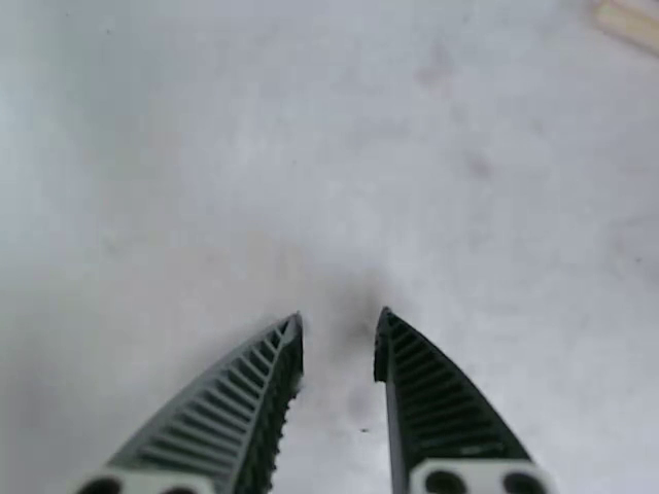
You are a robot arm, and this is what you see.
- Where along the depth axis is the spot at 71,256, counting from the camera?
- 0.150 m.
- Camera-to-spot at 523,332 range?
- 0.130 m.
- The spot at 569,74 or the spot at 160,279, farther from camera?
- The spot at 160,279.
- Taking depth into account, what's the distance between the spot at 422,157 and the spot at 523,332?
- 0.056 m.
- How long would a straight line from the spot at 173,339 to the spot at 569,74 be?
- 0.135 m.
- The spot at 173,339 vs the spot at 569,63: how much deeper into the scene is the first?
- 0.029 m.
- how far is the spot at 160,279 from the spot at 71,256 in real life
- 0.031 m.
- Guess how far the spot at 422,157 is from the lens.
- 0.129 m.
